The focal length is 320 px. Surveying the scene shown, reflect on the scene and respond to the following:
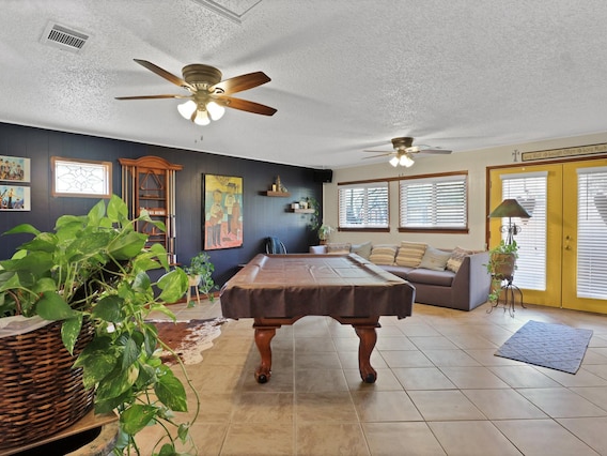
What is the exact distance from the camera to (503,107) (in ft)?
11.8

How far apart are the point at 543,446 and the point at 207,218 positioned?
5.02 metres

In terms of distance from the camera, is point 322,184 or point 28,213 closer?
point 28,213

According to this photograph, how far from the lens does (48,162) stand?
13.4 ft

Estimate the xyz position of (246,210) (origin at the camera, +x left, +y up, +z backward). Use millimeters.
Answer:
(1135, 345, -6332)

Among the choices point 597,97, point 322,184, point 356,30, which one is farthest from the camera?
point 322,184

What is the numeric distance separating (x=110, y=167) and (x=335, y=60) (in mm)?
3721

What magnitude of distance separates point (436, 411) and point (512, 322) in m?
2.73

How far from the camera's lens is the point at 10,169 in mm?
3772

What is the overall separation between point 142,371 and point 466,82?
129 inches

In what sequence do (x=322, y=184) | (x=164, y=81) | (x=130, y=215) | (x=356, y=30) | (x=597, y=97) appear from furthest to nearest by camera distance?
(x=322, y=184) → (x=130, y=215) → (x=597, y=97) → (x=164, y=81) → (x=356, y=30)

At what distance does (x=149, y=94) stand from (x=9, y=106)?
1.61 m

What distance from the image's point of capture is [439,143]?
5.35 metres

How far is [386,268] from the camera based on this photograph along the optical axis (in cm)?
585

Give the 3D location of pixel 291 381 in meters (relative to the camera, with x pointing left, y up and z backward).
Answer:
(0.11, -1.29, -2.73)

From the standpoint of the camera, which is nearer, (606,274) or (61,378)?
(61,378)

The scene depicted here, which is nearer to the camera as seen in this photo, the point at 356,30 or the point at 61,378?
the point at 61,378

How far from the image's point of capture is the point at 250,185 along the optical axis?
6.40 metres

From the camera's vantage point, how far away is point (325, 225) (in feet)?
25.1

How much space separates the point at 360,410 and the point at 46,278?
7.60 ft

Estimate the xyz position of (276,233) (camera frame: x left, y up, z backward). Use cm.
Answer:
(60, -13, -691)

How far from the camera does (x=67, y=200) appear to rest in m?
4.25

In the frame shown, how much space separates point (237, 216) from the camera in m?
6.13
